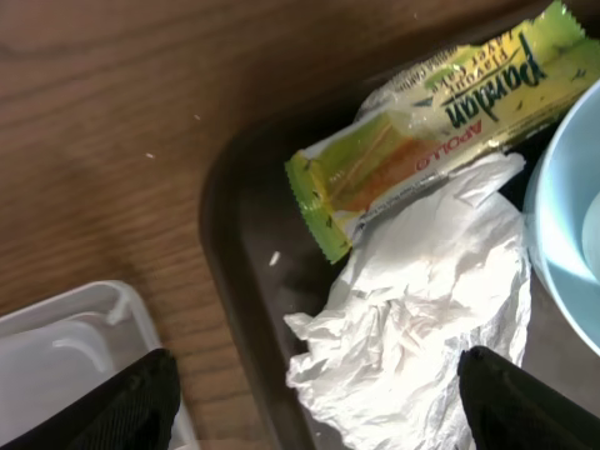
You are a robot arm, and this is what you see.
From the lens, the surface at 125,76 is about 21 centimetres away.
Relative to the camera, the surface at 168,155 sits at a depth of 21 centimetres.
Of the surface at 333,85 and the surface at 393,320, the camera is farther from the surface at 333,85.
From the viewpoint of this photo, the surface at 325,33 is 19 centimetres away.
From the viewpoint of this photo, the surface at 204,301 is 20 centimetres away.
The distance from the camera to the surface at 50,234 is 22 centimetres.
The actual distance between the surface at 168,155 and the surface at 125,76 is close to 5 centimetres.
